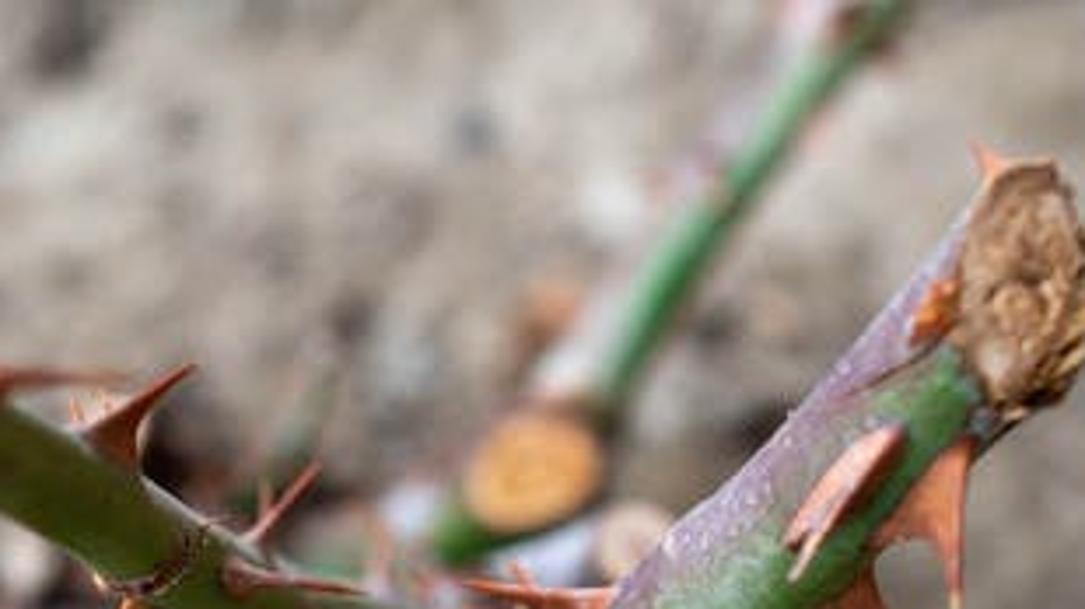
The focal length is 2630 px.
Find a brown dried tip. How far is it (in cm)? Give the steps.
Pixel: (1027, 285)
Opposite edges: (1023, 162), (1023, 414)
Apparent size = 414 - 162 = 252 px
Physical size ~ 1.5 cm
Distance = focal length * physical size / apparent size = 2630 * 1.5 / 252 = 15.7 cm
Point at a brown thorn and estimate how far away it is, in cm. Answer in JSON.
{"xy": [936, 516], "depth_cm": 15.9}
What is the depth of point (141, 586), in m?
0.168
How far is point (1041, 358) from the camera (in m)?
0.156
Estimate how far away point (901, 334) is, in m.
0.159
